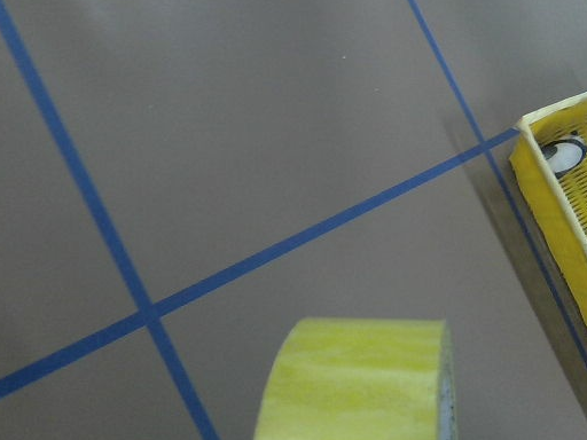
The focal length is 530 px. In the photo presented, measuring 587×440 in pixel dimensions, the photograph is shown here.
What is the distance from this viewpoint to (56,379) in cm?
31.8

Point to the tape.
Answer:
[350,397]

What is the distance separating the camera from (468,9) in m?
0.62

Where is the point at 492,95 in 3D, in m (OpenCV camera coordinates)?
(0.227, -0.142, 0.603)

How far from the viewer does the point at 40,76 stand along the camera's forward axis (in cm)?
35.6

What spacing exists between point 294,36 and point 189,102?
13.0 centimetres

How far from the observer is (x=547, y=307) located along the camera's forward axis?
56.2 centimetres

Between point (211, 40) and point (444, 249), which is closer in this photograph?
point (211, 40)

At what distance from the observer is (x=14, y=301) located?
31.6cm

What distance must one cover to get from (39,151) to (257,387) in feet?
0.71

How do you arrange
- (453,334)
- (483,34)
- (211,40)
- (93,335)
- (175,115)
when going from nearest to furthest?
(93,335) < (175,115) < (211,40) < (453,334) < (483,34)

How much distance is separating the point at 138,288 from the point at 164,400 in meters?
0.07

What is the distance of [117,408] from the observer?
13.01 inches

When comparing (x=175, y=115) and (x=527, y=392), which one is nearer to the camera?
(x=175, y=115)

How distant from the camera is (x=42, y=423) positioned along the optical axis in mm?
309

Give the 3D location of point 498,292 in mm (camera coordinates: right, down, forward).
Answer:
(204, 73, 528)

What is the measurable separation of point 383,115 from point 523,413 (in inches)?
12.38

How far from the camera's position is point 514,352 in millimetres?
519
